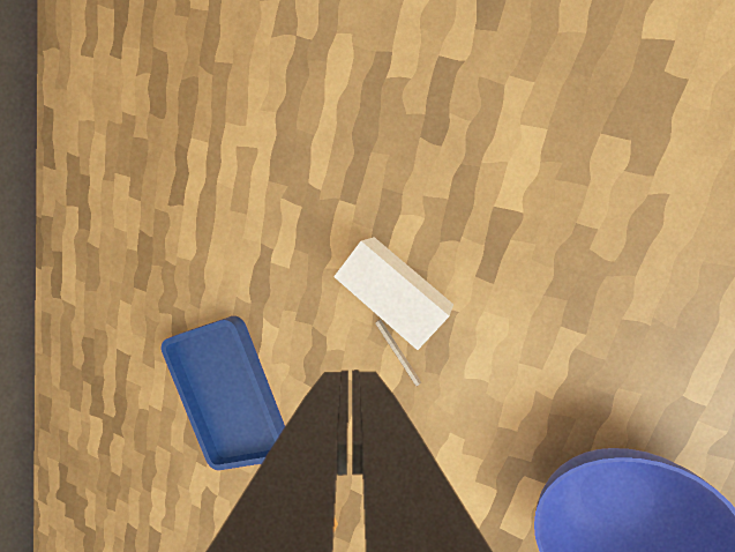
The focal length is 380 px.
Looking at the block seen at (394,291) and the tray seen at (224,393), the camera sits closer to the block.
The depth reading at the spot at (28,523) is 62.8 cm.
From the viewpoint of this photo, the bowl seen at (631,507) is 32.1 cm away.
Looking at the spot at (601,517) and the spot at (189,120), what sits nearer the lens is the spot at (601,517).
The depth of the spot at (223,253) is 40.5 cm.
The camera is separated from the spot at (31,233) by 50.5 cm.
